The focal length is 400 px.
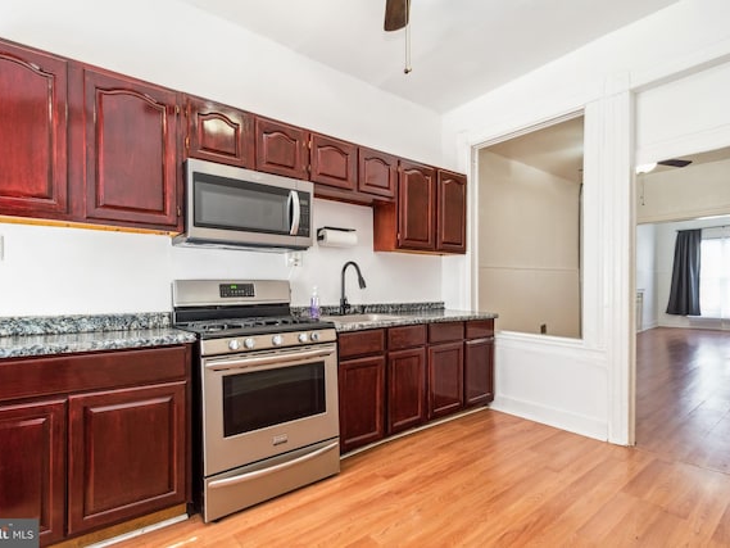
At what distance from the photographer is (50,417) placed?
158 cm

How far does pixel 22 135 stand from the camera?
68.4 inches

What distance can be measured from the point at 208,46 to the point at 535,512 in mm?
3300

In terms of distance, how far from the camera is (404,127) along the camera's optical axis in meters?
3.76

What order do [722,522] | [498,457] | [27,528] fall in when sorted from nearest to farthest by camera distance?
[27,528] < [722,522] < [498,457]

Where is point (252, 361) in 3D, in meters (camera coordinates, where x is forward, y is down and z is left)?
(2.03, 0.44, 0.57)

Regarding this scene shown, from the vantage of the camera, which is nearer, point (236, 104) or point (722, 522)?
point (722, 522)

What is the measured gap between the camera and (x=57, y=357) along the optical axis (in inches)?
62.5

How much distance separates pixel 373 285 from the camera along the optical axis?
349 centimetres

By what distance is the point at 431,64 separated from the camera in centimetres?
320

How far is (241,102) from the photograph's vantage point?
2.76m

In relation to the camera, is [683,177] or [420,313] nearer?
[420,313]

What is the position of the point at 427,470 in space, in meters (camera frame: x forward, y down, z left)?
(2.43, 1.18, -0.38)

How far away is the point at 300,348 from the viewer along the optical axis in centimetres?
222

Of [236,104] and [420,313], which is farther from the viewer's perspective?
[420,313]

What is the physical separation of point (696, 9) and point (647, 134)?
73cm

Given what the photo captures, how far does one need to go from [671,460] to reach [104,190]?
3619 mm

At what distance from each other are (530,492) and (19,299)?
110 inches

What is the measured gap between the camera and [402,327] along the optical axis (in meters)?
2.82

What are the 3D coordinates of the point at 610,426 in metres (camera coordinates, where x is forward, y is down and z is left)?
(2.88, 1.08, -1.73)

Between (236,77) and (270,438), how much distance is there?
91.4 inches

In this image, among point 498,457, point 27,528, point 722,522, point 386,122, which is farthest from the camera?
point 386,122

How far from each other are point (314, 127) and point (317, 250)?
3.14 feet
